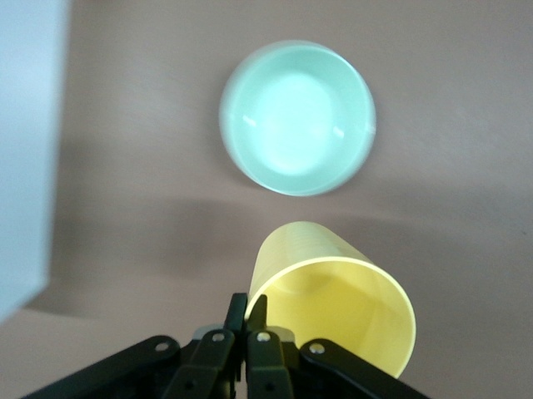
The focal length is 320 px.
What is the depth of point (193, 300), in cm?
34.0
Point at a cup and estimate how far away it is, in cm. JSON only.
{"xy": [333, 302], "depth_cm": 20.6}
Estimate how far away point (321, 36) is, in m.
0.29
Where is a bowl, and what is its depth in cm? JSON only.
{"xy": [298, 117], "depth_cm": 30.4}
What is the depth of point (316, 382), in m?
0.11
